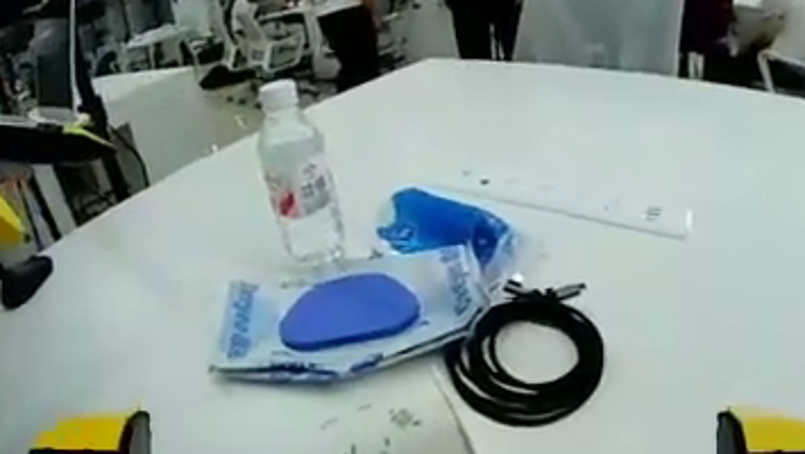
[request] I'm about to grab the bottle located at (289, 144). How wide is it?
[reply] 5.7 centimetres.
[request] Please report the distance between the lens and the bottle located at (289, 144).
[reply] 40.4 centimetres.
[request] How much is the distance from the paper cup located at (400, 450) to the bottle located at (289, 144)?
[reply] 27.6 centimetres.
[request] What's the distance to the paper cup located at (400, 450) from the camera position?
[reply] 21.8 centimetres.
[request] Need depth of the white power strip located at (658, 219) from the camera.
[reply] 47.2 centimetres.
